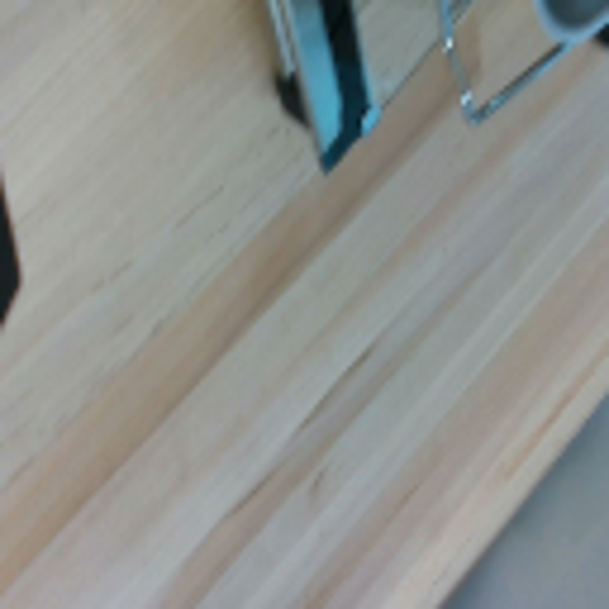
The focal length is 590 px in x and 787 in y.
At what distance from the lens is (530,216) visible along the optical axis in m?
0.426

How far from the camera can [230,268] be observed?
0.977 ft

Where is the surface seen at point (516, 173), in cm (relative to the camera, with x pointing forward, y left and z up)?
(39.7, -14.2, 6.5)

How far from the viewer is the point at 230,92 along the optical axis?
0.853ft

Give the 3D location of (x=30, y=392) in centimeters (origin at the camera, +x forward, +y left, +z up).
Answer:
(26.2, 12.1, -3.0)

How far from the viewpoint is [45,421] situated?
0.886 ft

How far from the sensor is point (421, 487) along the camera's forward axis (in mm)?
486

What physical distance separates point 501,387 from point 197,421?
0.289 metres

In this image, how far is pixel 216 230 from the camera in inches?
11.19

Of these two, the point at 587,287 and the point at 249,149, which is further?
the point at 587,287

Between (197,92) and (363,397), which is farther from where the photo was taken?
(363,397)

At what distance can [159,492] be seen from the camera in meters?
0.324

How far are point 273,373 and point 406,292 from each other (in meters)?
0.101

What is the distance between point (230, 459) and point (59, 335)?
0.123m

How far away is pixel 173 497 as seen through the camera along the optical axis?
1.088ft

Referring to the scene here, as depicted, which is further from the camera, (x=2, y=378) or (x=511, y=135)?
(x=511, y=135)

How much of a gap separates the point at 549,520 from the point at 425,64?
0.469 meters
